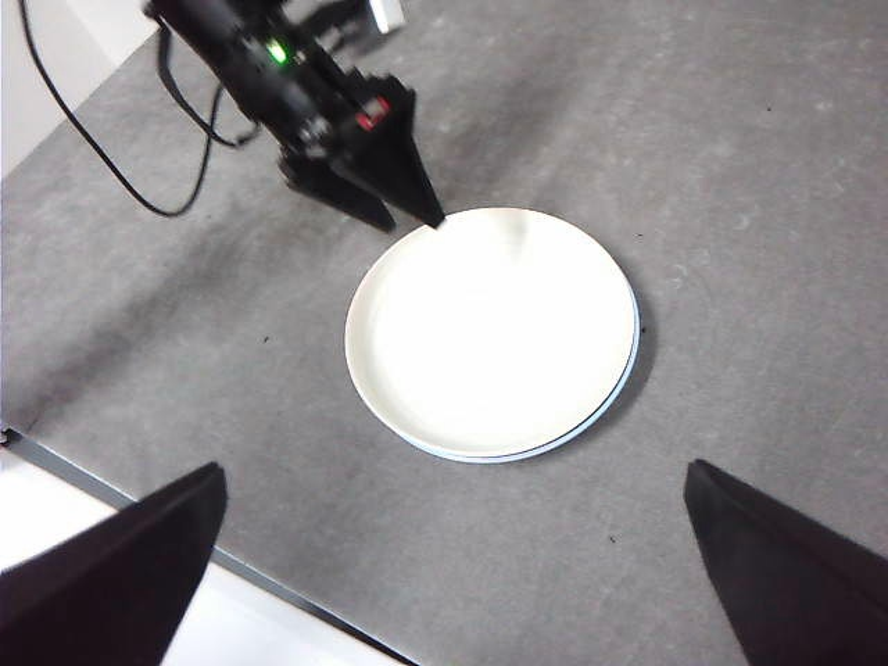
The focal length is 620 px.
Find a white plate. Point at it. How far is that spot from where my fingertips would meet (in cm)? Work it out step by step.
Where the fingertips would meet: pixel (460, 481), depth: about 12.3 cm
White plate: pixel (491, 326), depth: about 46.9 cm
Forward = object depth - fingertip depth = 46.9 - 12.3 = 34.6 cm
Right of the fingertips: about 2.7 cm
Down from the fingertips: about -3.3 cm
Total distance = sqrt(forward^2 + right^2 + down^2) = sqrt(34.6^2 + 2.7^2 + (-3.3)^2) = 34.9 cm
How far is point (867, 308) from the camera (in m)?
0.411
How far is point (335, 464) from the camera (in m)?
0.445
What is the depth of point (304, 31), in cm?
35.3
